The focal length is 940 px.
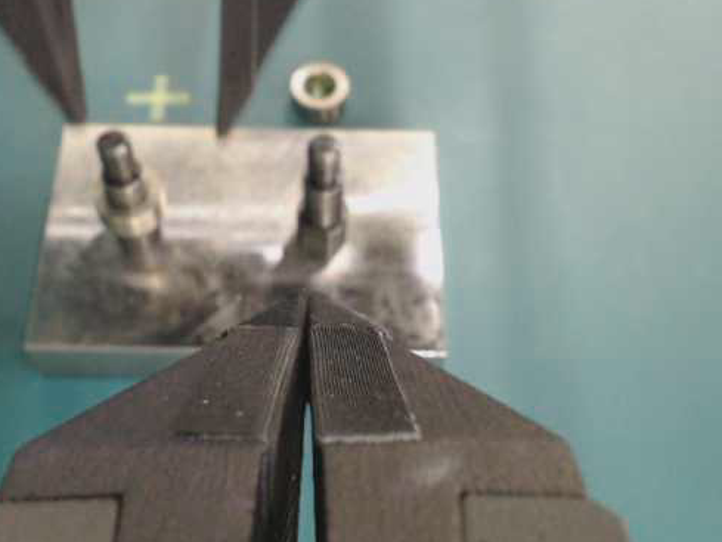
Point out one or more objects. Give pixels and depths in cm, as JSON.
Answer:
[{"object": "small silver metal washer", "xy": [126, 208], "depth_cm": 32.0}, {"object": "grey metal base plate", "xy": [384, 169], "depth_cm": 36.0}]

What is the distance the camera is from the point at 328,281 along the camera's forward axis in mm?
336

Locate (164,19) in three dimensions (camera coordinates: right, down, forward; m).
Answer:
(-0.089, -0.114, 0.423)

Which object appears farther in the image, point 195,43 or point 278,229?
point 195,43

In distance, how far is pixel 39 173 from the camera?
38.0 cm

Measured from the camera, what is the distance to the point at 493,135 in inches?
15.65

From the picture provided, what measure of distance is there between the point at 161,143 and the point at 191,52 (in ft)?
0.23

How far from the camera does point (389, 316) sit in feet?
1.08

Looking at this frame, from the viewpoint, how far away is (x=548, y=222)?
0.38 m

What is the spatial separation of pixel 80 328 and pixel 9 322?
1.64 inches

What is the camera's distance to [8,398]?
1.093 ft

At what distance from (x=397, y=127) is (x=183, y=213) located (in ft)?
0.34

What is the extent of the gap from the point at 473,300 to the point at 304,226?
0.07 metres

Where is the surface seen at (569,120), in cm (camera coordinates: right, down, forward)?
(8.8, -6.4, 40.3)

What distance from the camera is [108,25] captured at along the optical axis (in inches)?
16.56

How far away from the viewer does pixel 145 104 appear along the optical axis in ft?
1.31

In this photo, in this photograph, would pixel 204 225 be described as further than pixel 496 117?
No

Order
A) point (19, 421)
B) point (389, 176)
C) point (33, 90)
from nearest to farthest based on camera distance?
point (19, 421)
point (389, 176)
point (33, 90)
